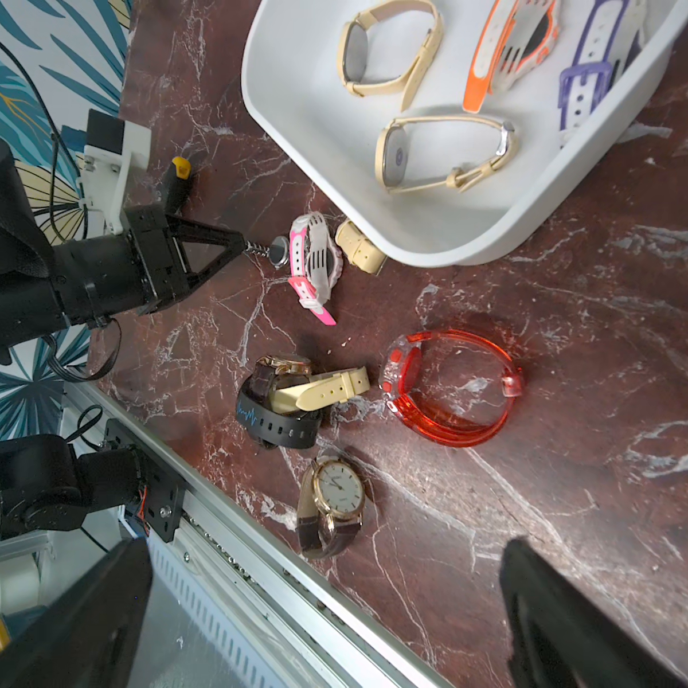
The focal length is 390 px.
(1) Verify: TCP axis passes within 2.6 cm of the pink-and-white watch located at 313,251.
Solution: Yes
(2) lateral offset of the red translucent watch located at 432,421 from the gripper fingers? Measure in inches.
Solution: Right: 2.8 in
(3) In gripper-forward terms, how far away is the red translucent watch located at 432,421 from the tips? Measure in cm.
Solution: Around 13.6 cm
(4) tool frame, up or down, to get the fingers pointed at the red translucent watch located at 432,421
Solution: Down
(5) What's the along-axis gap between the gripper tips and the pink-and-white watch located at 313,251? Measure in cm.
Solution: Around 21.7 cm
